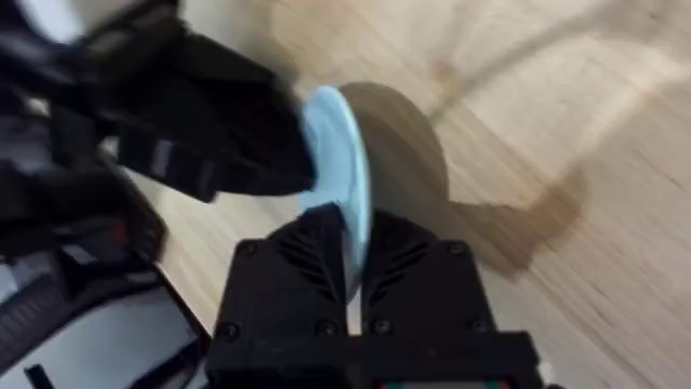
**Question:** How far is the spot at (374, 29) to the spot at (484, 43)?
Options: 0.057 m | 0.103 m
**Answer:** 0.057 m

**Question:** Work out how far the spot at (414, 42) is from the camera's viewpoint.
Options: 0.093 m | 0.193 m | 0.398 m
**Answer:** 0.193 m

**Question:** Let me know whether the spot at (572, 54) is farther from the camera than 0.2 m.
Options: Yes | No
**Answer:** No

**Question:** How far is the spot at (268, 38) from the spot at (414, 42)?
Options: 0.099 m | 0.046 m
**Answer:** 0.099 m

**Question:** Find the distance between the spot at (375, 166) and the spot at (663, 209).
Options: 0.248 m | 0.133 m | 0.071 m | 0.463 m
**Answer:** 0.133 m

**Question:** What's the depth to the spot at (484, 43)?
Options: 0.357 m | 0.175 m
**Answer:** 0.175 m

